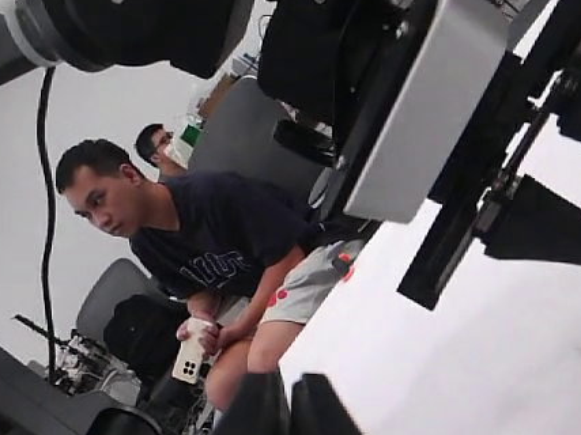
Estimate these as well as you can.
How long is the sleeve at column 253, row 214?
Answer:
29 cm.
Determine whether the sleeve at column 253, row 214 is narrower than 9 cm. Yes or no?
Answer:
No.
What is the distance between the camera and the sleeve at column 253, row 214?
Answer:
184 cm.
